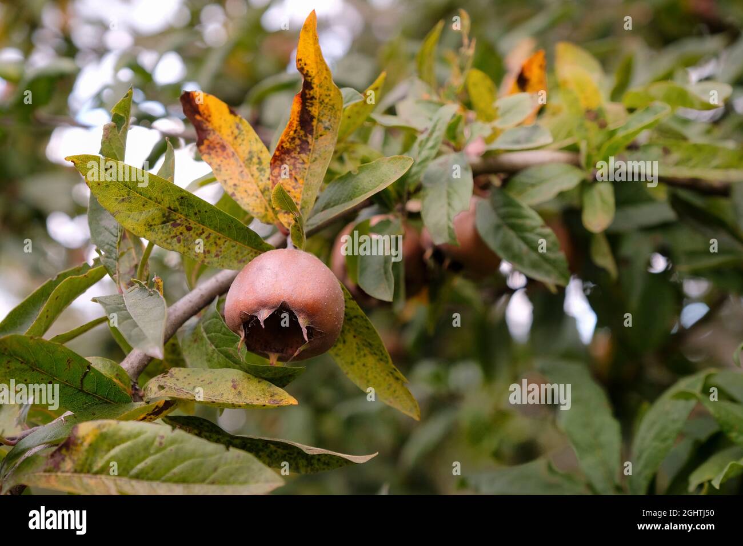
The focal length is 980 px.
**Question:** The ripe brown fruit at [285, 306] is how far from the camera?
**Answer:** ~33.6 cm

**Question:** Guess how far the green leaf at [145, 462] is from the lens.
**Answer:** ~31.4 cm

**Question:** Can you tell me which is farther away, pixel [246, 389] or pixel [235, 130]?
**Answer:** pixel [235, 130]

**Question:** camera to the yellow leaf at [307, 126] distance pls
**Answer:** ~36.8 cm

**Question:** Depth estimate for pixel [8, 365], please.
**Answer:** ~33.2 cm

